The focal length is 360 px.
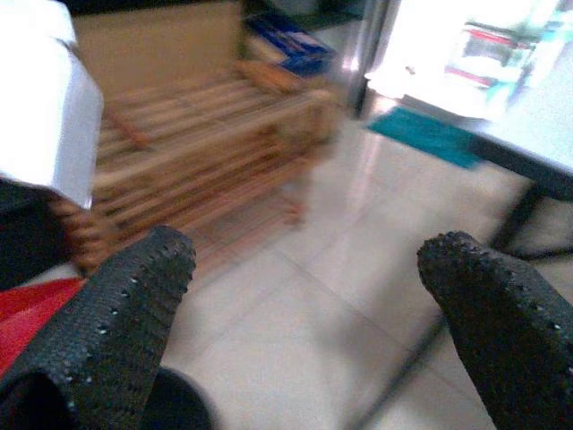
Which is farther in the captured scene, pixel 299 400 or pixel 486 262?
pixel 299 400

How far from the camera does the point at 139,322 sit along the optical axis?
69mm

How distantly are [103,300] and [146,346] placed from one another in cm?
1.5

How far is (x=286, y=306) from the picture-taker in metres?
0.893

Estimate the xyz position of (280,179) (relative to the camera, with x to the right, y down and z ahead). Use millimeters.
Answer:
(-15, -76, 884)

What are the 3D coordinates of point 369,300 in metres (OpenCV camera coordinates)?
(0.211, 0.229, 0.919)

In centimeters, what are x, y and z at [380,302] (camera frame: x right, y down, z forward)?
(23.8, 23.4, 91.8)

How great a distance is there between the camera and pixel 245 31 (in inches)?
38.46

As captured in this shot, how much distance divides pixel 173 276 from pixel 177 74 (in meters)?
0.860

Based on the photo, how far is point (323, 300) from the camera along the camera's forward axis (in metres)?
0.911

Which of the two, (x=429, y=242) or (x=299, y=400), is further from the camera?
(x=299, y=400)

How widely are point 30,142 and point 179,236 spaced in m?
0.175

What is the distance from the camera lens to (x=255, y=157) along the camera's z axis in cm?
89.3

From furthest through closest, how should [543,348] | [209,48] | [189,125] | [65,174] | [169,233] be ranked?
[209,48] → [189,125] → [65,174] → [169,233] → [543,348]

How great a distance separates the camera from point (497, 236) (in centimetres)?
31.8

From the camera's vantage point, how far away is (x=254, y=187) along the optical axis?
2.782 feet

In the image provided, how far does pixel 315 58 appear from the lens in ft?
3.393

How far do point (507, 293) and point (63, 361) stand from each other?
0.078m

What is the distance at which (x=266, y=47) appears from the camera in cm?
96.9

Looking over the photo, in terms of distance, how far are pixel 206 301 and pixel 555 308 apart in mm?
889

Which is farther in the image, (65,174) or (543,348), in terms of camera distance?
(65,174)

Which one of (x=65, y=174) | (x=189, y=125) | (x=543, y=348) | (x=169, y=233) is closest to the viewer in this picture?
(x=543, y=348)

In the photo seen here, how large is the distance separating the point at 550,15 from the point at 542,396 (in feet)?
5.586
